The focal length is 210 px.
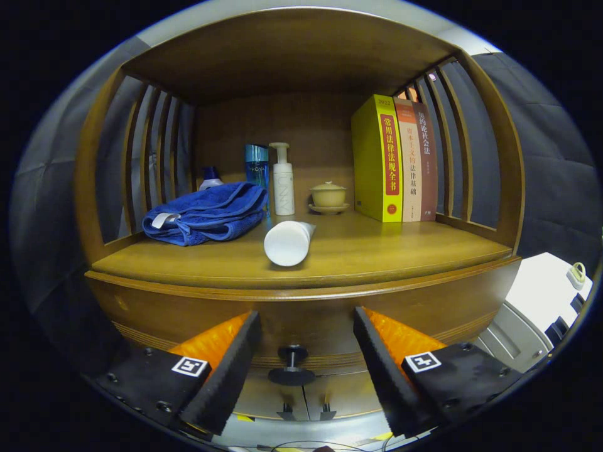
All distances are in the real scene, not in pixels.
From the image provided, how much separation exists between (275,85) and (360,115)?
0.255 m

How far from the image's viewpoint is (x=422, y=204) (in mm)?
377

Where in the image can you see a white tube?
(288, 242)

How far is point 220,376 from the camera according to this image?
0.060 m

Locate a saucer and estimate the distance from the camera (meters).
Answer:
(330, 211), 0.481 meters

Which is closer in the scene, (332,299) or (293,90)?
(332,299)

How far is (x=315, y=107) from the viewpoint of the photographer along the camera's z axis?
1.647 ft

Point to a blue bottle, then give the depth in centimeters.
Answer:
(257, 164), 46.8 centimeters

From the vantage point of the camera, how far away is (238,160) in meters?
0.538

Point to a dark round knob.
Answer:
[291,364]

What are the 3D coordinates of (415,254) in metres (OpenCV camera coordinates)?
(0.130, 0.036, 0.208)

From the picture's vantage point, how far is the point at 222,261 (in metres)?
0.218

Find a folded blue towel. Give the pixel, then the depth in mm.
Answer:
(206, 213), 287 mm

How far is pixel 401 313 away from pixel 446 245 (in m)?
0.146

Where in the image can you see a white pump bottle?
[282,182]

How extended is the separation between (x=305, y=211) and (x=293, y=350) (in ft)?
1.403

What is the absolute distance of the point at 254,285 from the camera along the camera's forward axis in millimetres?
173

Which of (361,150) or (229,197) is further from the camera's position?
(361,150)

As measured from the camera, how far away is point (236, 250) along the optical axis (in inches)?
10.00

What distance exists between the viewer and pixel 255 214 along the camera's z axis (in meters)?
0.366

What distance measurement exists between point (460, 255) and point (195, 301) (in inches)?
11.24

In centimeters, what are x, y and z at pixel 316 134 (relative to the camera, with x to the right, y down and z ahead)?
(4.1, -29.4, 52.3)

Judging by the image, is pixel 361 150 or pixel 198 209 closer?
pixel 198 209
